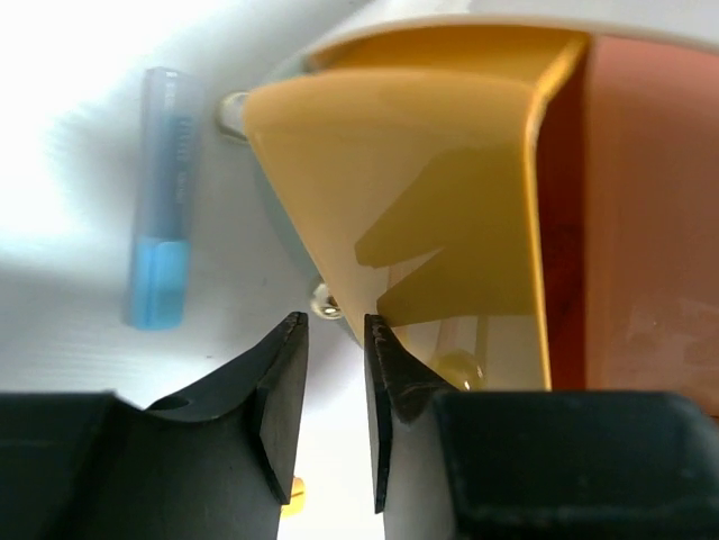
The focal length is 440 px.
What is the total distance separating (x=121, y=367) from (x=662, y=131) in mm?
227

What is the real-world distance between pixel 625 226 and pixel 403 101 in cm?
5.3

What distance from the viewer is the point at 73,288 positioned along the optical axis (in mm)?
189

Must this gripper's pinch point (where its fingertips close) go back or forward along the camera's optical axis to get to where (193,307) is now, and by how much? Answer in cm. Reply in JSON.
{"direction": "forward", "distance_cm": 8.3}

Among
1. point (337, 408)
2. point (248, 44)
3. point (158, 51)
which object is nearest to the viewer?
point (158, 51)

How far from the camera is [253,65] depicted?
8.59 inches

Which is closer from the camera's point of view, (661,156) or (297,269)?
(661,156)

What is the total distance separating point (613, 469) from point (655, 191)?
2.84 inches

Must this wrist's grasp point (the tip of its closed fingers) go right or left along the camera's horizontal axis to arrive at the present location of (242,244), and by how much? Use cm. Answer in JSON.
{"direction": "left", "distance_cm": 5.5}

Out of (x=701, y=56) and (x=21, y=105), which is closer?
(x=701, y=56)

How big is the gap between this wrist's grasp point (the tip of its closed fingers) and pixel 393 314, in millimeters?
20

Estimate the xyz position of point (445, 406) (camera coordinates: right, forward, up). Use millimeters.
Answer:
(8, 38, -12)

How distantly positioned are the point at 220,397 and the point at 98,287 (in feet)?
0.493

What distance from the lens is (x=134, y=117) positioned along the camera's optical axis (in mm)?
188

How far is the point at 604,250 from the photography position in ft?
0.317

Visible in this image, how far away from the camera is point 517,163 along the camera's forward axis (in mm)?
79

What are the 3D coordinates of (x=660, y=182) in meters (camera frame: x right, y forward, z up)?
(0.058, 0.082, 0.017)

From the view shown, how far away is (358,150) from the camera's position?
103 mm

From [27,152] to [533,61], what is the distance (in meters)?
0.178

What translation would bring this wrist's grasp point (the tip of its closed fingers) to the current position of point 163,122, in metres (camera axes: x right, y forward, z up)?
(-0.076, 0.041, 0.083)

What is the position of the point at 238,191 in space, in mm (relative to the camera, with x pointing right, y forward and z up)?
(-59, 233, 44)

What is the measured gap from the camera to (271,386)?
8.8 centimetres

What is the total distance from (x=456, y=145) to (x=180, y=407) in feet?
0.222

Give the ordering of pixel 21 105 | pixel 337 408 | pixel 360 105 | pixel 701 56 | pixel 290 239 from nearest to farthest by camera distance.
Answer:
pixel 701 56, pixel 360 105, pixel 21 105, pixel 290 239, pixel 337 408

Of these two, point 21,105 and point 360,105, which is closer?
point 360,105

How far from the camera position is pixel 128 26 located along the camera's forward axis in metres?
0.177

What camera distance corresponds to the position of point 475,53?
0.089m
